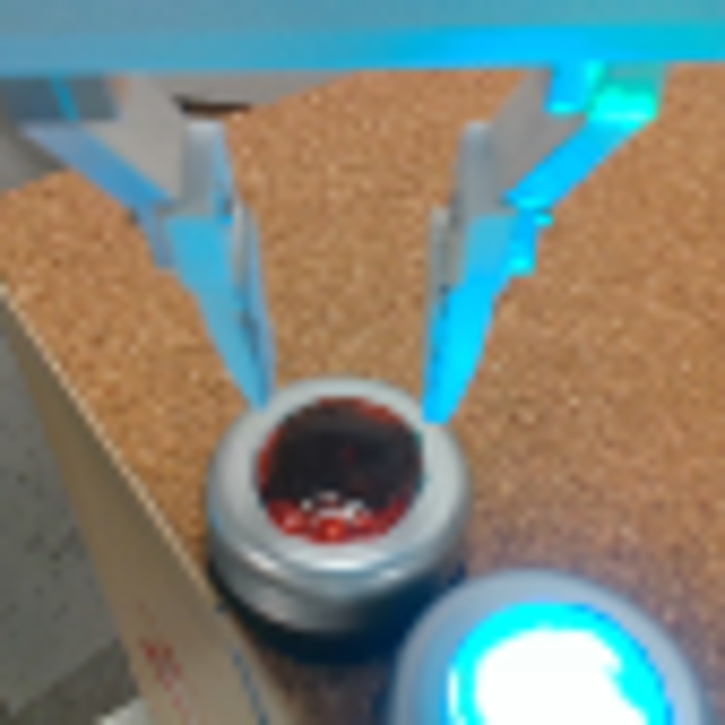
[request] How much farther from the camera is the surface at column 21, row 651 than the surface at column 366, row 107? Roughly is fine.
[reply] 1021 millimetres
[request] From the camera's point of view, which is nearer: the surface at column 64, row 643 or the surface at column 375, row 228?
[reply] the surface at column 375, row 228
[request] Camera-to-surface at column 254, row 548 range? Roughly is fine.
[reply] 213 millimetres
[request] Give the depth of the surface at column 228, row 677 relative to the camera. Roughly is fine.
[reply] 279 millimetres
[request] How far back from the lens is the surface at column 297, row 392? Roughly is fine.
[reply] 242 millimetres
